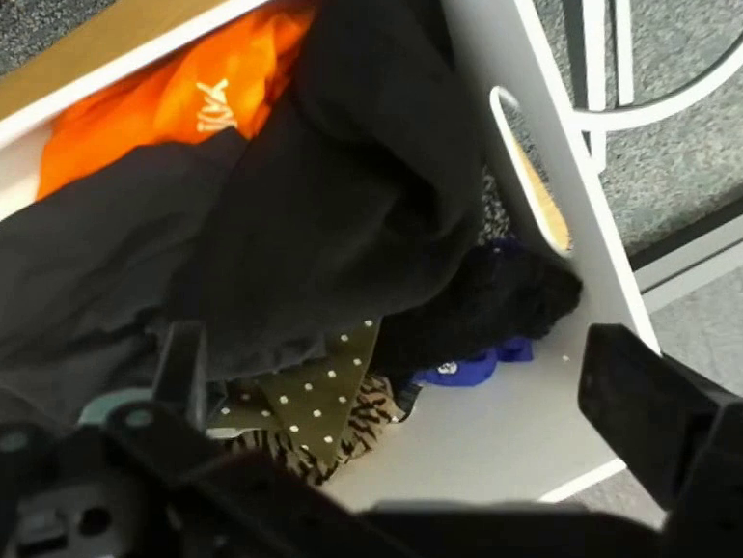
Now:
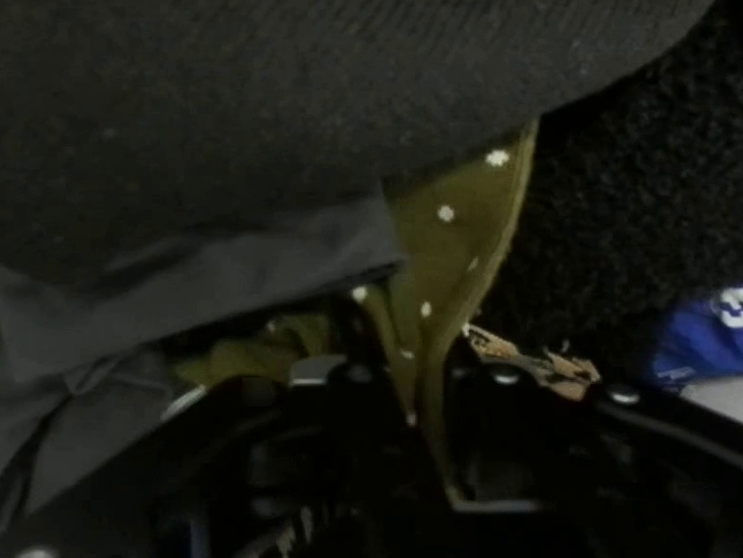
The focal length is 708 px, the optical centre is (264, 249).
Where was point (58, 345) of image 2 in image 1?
[202, 379]
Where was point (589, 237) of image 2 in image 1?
[395, 346]
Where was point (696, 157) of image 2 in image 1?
[433, 330]
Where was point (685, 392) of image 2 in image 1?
[422, 390]
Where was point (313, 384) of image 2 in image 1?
on the gripper
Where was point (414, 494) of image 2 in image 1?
on the gripper
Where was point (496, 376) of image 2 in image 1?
on the gripper
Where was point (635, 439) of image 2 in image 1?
on the gripper
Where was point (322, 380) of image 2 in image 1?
on the gripper
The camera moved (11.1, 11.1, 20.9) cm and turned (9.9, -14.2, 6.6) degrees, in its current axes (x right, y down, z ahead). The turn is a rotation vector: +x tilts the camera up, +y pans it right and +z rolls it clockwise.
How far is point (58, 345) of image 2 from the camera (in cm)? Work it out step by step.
Match in image 1: (202, 379)
Lens distortion: small
Without the rotation = (202, 379) rotated by (-9.9, 14.2, -6.6) degrees = (404, 510)
Parallax in x = 404 - 58 = 346 px
Pixels from centre = 404 - 264 = 140 px
Depth = (focal length * move right - pixels from centre * move ahead) / parallax = (708 * 11.1 - 140 * 20.9) / 346 = (7858.8 - 2926) / 346 = 4932.8 / 346 = 14.3 cm
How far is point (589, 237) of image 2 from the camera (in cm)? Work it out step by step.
Match in image 1: (395, 346)
Lens distortion: small
Without the rotation = (395, 346) rotated by (-9.9, 14.2, -6.6) degrees = (619, 461)
Parallax in y = 461 - 237 = 224 px
Pixels from centre = 461 - 249 = 212 px
Depth = (focal length * move down - pixels from centre * move ahead) / parallax = (708 * 11.1 - 212 * 20.9) / 224 = (7858.8 - 4430.8) / 224 = 3428 / 224 = 15.3 cm
